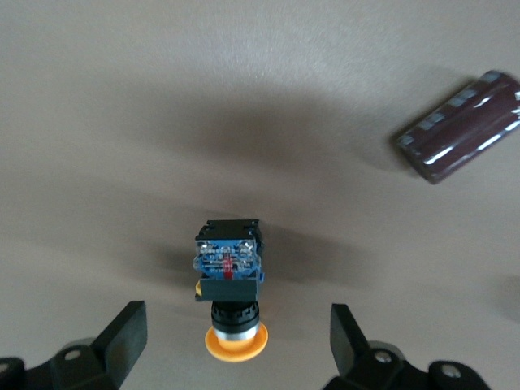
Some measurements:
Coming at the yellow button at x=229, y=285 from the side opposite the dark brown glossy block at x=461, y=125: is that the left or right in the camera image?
left
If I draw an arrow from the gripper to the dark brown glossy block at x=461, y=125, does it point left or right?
right
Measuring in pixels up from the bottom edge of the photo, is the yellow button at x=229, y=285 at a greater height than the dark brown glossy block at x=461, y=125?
no
